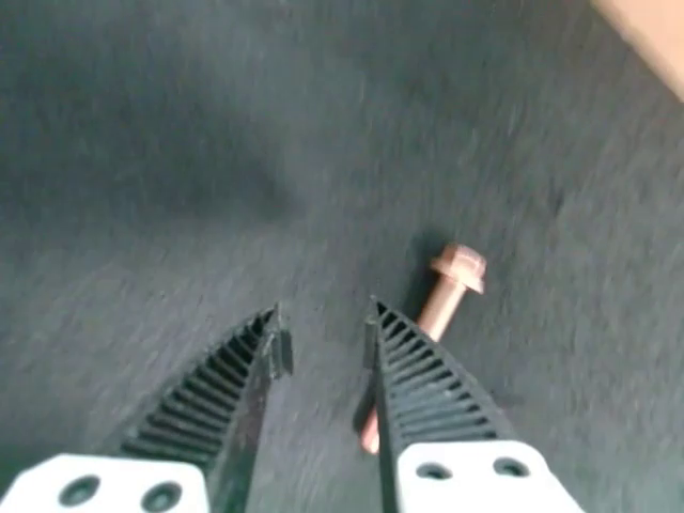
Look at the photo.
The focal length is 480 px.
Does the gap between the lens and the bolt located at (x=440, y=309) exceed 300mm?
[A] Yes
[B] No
B
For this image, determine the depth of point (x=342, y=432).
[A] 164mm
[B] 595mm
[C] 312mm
A
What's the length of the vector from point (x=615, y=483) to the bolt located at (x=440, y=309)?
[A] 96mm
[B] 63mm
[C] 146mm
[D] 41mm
A
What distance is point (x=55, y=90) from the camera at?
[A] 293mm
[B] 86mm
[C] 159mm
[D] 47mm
C
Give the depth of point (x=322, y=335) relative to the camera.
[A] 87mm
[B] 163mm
B
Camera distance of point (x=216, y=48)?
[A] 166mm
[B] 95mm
A
